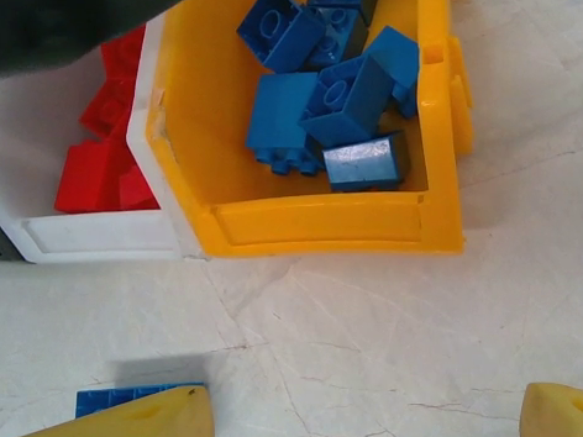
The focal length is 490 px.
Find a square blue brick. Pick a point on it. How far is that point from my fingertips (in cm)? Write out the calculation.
Where the fingertips would meet: at (365, 410), depth ≈ 9.3 cm
Square blue brick: at (351, 96), depth ≈ 19.9 cm
Ahead = object depth - fingertip depth = 19.9 - 9.3 = 10.6 cm
Right of the fingertips ≈ -0.4 cm
Down from the fingertips ≈ -8.9 cm
Total distance = √(ahead² + right² + down²) = √(10.6² + (-0.4)² + (-8.9)²) = 13.8 cm
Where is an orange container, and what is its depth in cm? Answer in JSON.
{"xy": [243, 210], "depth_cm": 20.9}
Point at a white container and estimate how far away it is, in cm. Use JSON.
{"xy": [24, 126], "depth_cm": 26.0}
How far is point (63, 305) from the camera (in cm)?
29.5
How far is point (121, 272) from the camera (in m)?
0.285
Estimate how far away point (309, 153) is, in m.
0.226
